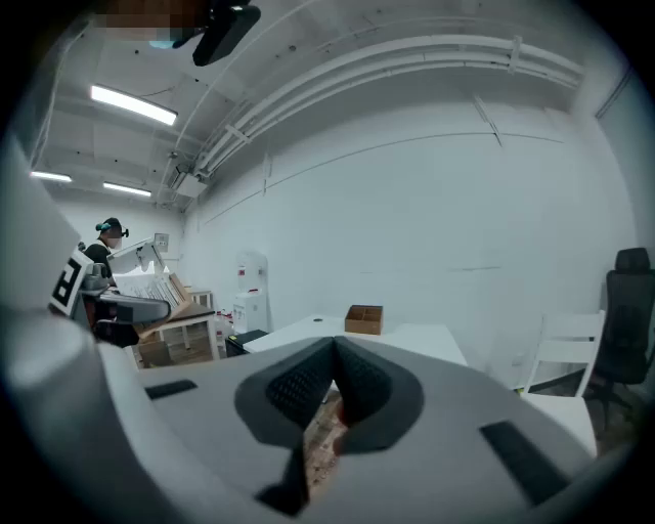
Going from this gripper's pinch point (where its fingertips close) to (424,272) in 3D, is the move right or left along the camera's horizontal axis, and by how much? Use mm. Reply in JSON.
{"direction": "right", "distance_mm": 658}

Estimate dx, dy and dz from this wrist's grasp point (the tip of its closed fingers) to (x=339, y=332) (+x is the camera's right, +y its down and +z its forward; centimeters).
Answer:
(5.3, 33.8, 71.0)

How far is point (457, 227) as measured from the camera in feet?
2.896

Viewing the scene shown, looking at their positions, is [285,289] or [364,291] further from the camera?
[285,289]

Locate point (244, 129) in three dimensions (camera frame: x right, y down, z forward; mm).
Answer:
(-1129, -1722, 1489)

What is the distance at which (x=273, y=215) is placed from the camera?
5.617 feet

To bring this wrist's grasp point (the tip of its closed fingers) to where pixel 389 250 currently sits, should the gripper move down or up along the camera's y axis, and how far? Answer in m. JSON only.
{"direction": "up", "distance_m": 0.139}

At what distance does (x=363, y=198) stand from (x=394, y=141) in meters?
0.600

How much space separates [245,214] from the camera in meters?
2.026

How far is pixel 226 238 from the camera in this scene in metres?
2.262

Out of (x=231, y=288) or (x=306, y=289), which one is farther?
(x=231, y=288)

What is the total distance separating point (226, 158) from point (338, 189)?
6.642 ft

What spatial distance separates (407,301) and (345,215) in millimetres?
845

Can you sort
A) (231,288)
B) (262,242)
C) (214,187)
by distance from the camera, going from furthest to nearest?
(214,187) → (231,288) → (262,242)

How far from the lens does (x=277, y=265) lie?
5.385ft

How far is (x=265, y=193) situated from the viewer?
182.6 centimetres

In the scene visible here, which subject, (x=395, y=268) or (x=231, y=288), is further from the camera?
(x=231, y=288)

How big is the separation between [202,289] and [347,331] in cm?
338.8

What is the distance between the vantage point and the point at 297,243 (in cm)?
152.2

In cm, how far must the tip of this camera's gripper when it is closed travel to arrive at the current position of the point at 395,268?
108.6

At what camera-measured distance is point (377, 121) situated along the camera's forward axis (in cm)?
116.5

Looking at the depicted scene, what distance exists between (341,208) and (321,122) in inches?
48.11

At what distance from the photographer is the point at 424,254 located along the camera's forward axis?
39.06 inches

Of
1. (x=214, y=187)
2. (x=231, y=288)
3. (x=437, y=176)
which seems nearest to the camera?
(x=437, y=176)

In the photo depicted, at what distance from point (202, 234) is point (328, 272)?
3.408m

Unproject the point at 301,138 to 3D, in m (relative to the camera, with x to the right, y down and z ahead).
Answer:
(-0.366, -1.523, 1.601)

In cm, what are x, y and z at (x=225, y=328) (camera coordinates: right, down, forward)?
(-142.5, 89.7, 176.8)
